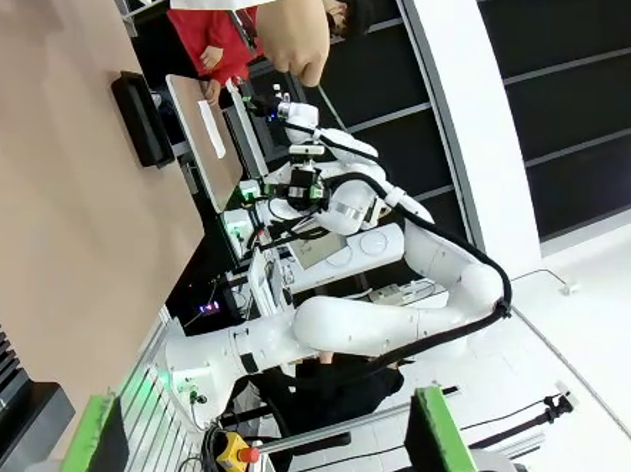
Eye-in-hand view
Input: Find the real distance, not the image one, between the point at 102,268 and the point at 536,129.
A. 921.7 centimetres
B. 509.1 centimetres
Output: B. 509.1 centimetres
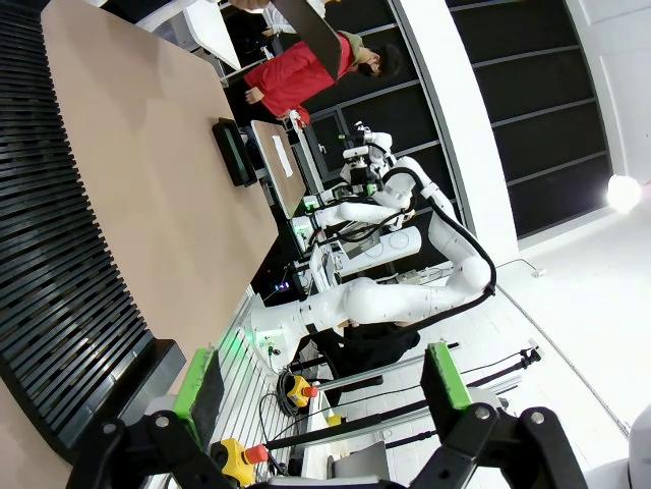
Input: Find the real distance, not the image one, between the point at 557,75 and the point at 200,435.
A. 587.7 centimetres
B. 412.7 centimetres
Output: A. 587.7 centimetres
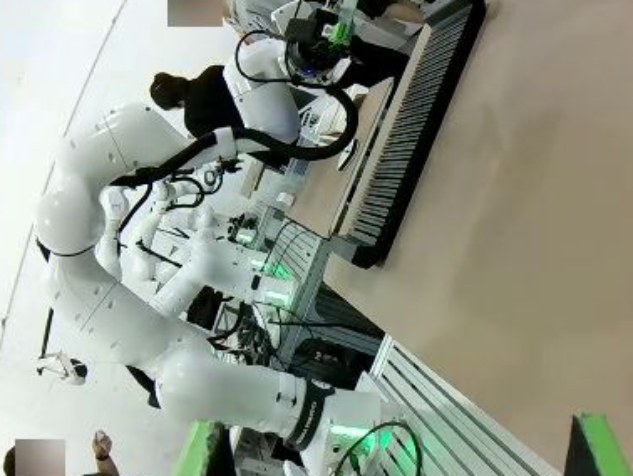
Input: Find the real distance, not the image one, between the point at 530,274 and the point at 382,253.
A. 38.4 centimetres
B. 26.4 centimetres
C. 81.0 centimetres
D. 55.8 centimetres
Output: A. 38.4 centimetres
